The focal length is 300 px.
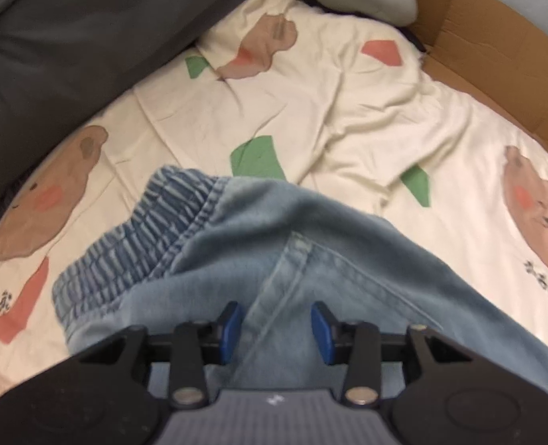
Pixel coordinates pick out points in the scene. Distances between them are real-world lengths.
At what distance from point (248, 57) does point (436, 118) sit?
0.279 m

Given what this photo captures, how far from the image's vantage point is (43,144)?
279mm

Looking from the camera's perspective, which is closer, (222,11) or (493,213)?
(493,213)

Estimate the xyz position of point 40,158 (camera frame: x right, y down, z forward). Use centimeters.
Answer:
(-30.1, -8.8, 28.9)

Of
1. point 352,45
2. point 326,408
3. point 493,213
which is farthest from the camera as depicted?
point 352,45

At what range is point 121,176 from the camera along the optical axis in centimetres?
27.5

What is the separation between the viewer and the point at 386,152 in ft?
1.020

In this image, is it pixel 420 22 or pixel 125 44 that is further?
pixel 420 22

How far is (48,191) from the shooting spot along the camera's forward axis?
267 mm

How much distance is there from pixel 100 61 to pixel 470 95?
1.917 feet

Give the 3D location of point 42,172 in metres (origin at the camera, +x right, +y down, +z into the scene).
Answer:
(-0.287, -0.067, 0.281)

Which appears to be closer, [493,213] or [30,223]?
[30,223]

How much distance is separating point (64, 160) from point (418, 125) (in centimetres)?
44.8

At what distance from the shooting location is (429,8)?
1.496 feet

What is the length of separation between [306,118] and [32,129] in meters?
0.328

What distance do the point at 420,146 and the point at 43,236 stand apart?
43.7 cm

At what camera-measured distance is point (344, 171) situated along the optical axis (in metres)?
0.295

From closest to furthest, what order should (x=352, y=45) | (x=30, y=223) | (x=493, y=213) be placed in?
(x=30, y=223) → (x=493, y=213) → (x=352, y=45)

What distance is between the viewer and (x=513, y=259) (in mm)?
262

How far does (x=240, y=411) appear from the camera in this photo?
0.053 metres

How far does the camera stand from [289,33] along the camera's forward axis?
1.202ft

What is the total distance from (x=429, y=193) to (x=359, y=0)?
330mm

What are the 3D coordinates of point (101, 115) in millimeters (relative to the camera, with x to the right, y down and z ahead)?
(-227, -144, 325)
